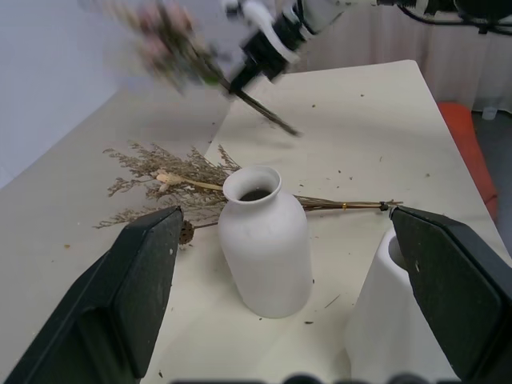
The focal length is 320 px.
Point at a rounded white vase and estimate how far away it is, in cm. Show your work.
Pixel: (264, 235)
Endpoints: (222, 248), (308, 235)
Apparent size = √((308 − 222)² + (248 − 235)²) = 87 px
Actual size ≈ 6.8 cm
Depth = focal length × actual size ÷ apparent size = 320 × 6.8 ÷ 87 = 25.0 cm
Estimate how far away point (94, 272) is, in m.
0.064
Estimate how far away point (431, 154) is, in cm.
43.2
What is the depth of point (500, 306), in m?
0.060
